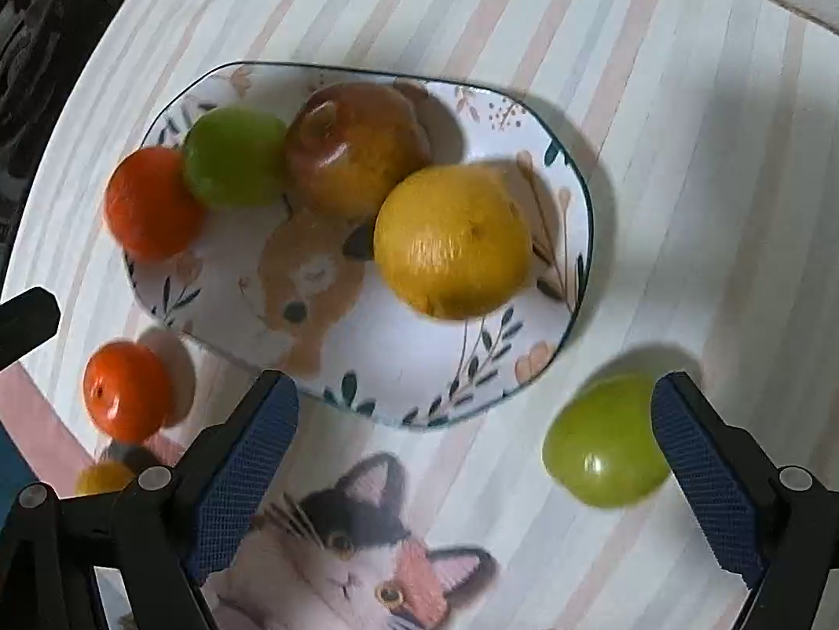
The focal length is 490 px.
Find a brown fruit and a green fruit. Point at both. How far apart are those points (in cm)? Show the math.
Brown fruit: pixel (356, 137), depth ≈ 18.6 cm
Green fruit: pixel (600, 450), depth ≈ 16.7 cm
Difference in the image plane ≈ 15.2 cm
Depth difference = 18.6 - 16.7 = 1.9 cm
Total distance = sqrt(difference in the image plane^2 + depth difference^2) = sqrt(15.2^2 + 1.9^2) = 15.3 cm
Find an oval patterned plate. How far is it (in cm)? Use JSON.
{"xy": [277, 286], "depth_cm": 24.1}
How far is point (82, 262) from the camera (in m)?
0.285
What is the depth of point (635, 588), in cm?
18.9
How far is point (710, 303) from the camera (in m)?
0.211
